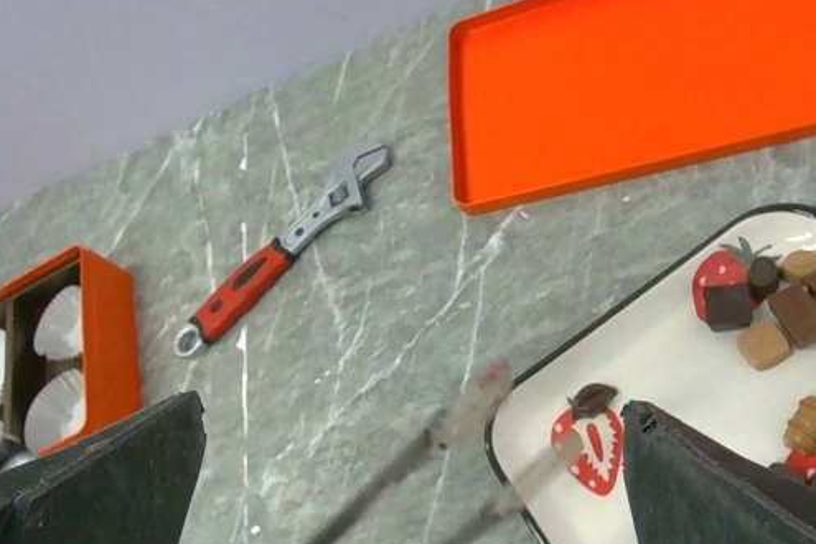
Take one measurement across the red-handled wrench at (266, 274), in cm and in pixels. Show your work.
Real size ≈ 24.8 cm
Edge pixels: (191, 355), (386, 147)
Size in pixels = sqrt((386 - 191)^2 + (355 - 147)^2) = 285 px
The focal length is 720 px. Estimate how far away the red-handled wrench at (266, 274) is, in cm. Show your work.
Distance = focal length * real size / size in pixels = 720 * 24.8 / 285 = 62.7 cm
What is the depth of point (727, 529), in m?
0.094
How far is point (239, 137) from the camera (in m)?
0.722
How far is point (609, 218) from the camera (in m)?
0.522
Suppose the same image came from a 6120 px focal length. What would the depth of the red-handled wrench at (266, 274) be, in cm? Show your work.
Distance = focal length * real size / size in pixels = 6120 * 24.8 / 285 = 532.5 cm
